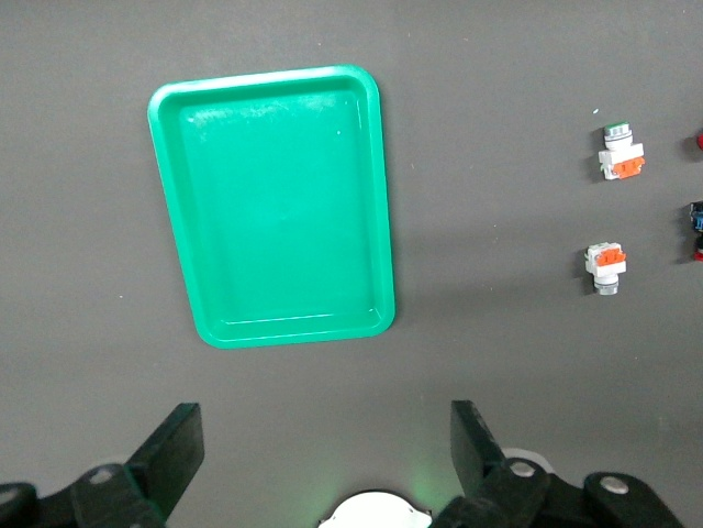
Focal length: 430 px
Say the depth of the white buttons at pixel (605, 267). In cm, please. Digits only.
53.6
If I'm looking through this camera, how far away is the green tray at pixel (275, 209), in cm? Digits only.
54.0
Is the spot at pixel (248, 237) or the spot at pixel (267, 498) the nearer one?
spot at pixel (248, 237)
Less than 100 cm between the lens and the spot at pixel (32, 327)?
Yes
Please determine how far apart the green tray at pixel (275, 209) and the white buttons at pixel (605, 267) are. In cm, please. Digits only.
42.6
Tell me if the spot at pixel (85, 234) is beyond 70 cm from the camera.
No
Would you say the spot at pixel (327, 369) lies more than 80 cm from where the camera is?
No
What depth does the camera see the spot at pixel (361, 343) at, in cm? Digits only.
60.0
